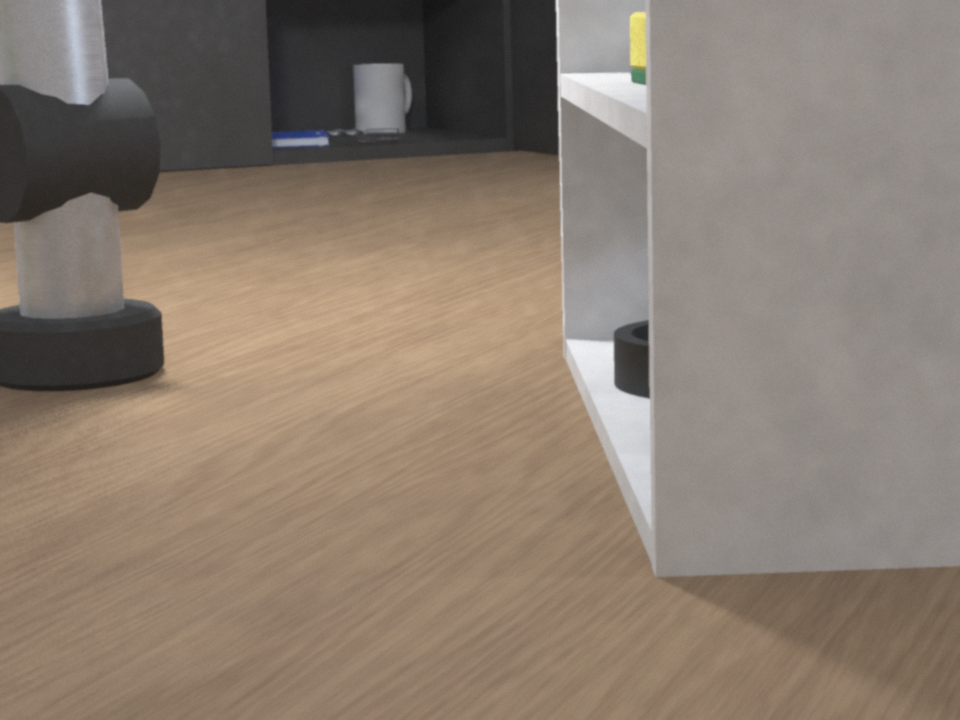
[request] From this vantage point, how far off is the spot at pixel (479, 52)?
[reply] 250.3 cm
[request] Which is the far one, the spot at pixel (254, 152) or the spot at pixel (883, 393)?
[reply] the spot at pixel (254, 152)
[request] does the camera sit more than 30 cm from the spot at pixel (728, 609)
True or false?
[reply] true
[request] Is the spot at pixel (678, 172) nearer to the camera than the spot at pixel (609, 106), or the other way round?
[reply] the spot at pixel (678, 172)
